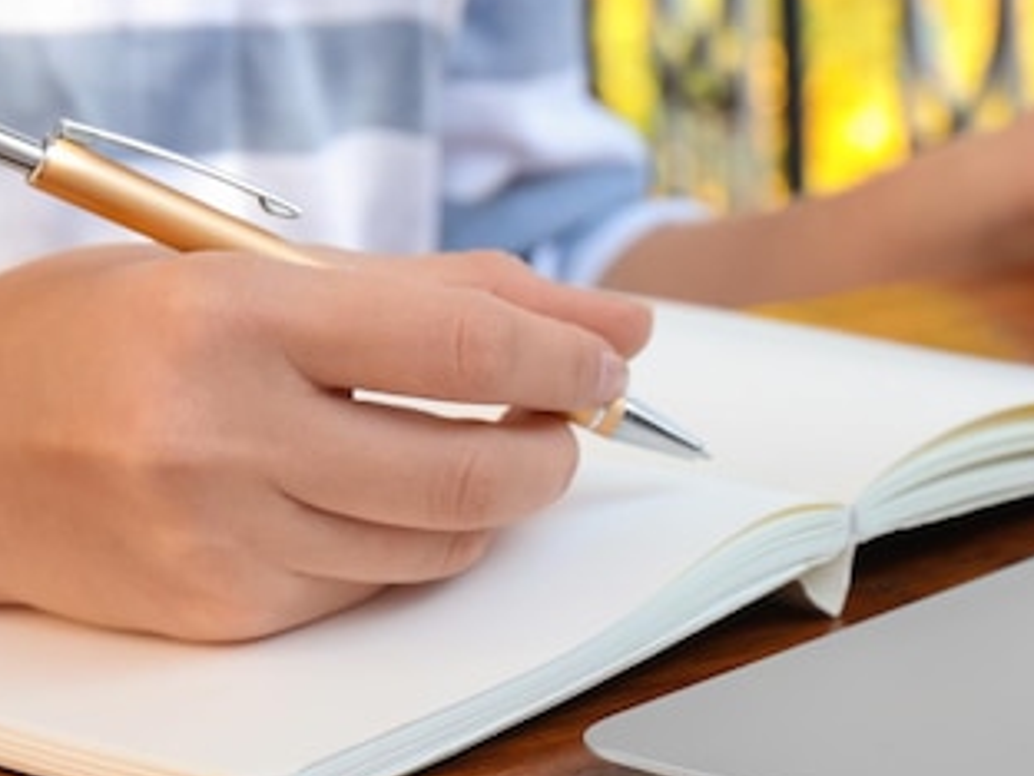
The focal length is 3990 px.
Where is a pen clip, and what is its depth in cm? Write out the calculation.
Pixel: (177, 160)
Edge pixels: (61, 121), (296, 207)
Apparent size = sqrt((296 - 61)^2 + (207 - 121)^2) = 250 px
True size: about 4.4 cm
Distance = focal length * true size / apparent size = 3990 * 4.4 / 250 = 70.2 cm
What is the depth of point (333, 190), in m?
1.109
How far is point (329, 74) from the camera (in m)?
1.108
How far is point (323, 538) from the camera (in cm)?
65.5
